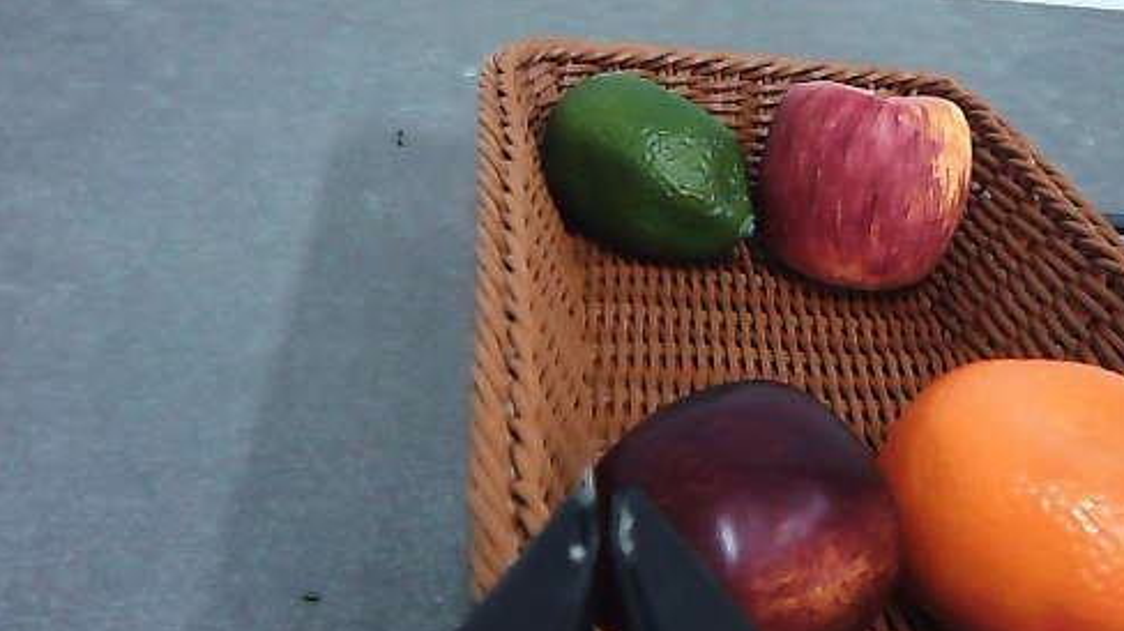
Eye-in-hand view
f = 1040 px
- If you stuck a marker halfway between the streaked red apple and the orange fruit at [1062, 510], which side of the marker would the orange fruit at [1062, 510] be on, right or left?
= right
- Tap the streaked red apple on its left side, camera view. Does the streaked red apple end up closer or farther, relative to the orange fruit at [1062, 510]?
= closer
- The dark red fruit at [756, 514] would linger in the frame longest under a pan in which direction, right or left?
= right
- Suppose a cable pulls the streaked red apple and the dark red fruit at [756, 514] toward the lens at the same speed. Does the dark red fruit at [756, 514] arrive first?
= yes
